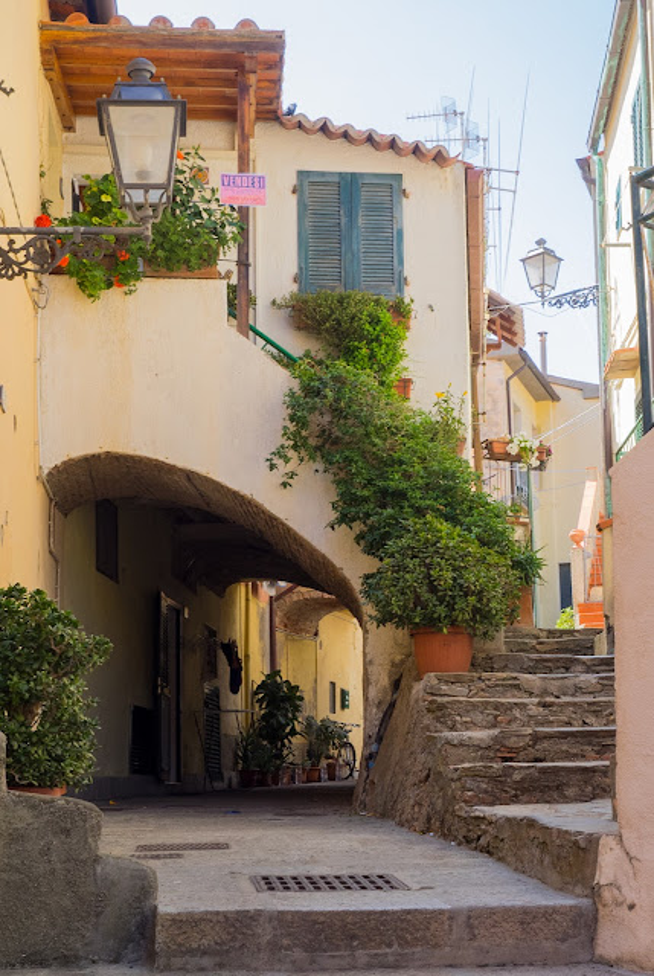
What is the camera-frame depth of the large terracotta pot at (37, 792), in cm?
677.0
